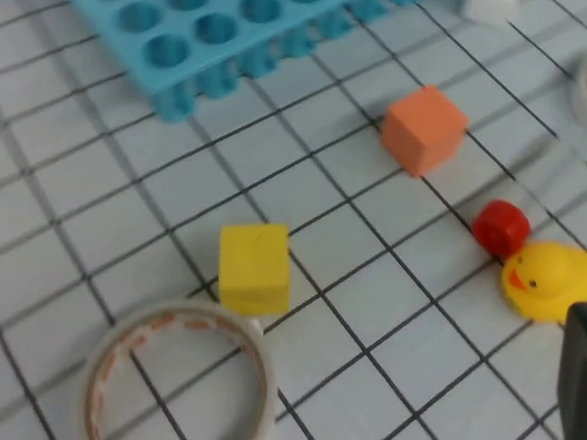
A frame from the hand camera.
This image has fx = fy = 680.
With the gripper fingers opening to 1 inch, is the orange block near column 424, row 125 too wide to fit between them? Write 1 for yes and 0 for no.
1
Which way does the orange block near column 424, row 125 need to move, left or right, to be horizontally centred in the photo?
left
